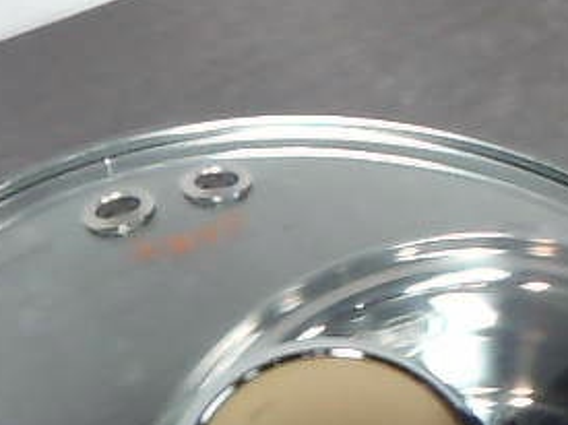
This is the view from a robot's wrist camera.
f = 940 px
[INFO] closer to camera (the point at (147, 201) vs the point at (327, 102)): the point at (147, 201)
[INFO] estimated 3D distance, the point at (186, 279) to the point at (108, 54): 0.576 metres
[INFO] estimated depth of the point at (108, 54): 0.728 metres
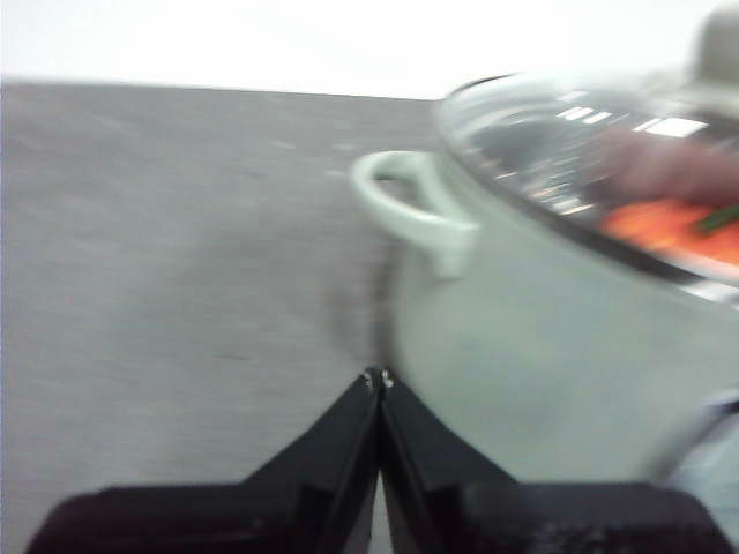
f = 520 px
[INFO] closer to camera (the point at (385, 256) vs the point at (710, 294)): the point at (710, 294)
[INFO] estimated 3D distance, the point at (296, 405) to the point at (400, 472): 0.189 metres
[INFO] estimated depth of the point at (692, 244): 0.248 metres
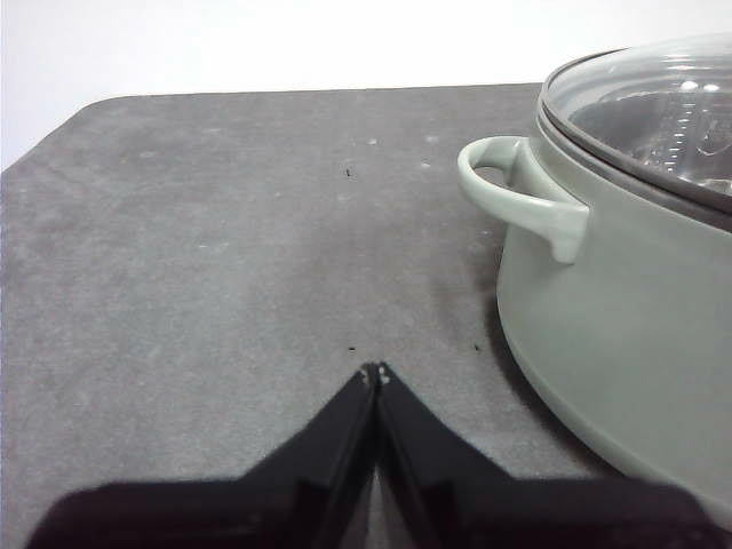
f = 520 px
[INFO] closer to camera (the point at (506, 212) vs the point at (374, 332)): the point at (506, 212)
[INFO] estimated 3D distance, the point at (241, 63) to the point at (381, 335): 0.537 metres
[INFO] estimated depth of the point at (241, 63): 0.702 metres
